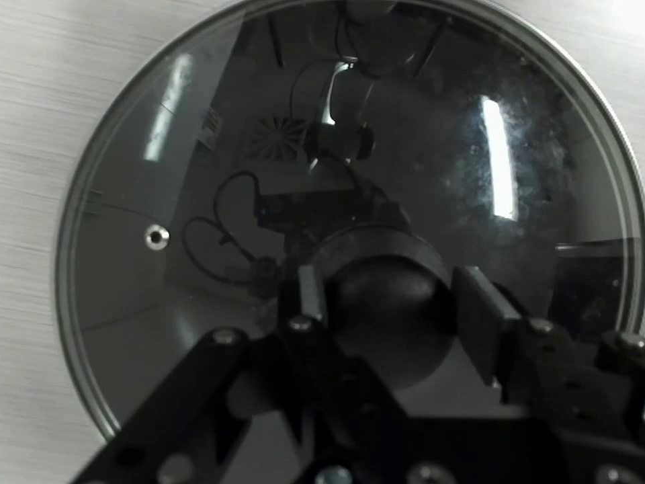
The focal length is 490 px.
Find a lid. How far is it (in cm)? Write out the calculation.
Location: (323, 116)
Endpoints: (58, 242), (620, 131)
Span in the image = sqrt((620 - 58)**2 + (242 - 131)**2) = 573 px
Physical span ~ 24.1 cm
Distance from the camera = focal length * physical span / span in the image = 490 * 24.1 / 573 = 20.6 cm
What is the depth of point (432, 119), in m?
0.214
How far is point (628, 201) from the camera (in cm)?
20.7
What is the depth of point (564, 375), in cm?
10.0
